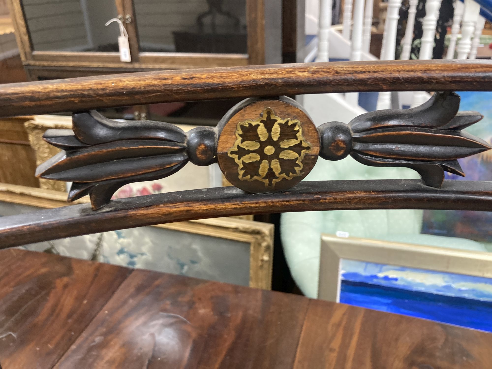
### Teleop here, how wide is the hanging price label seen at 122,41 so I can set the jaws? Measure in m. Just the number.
0.017

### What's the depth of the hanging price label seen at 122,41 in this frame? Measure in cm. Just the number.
109.2

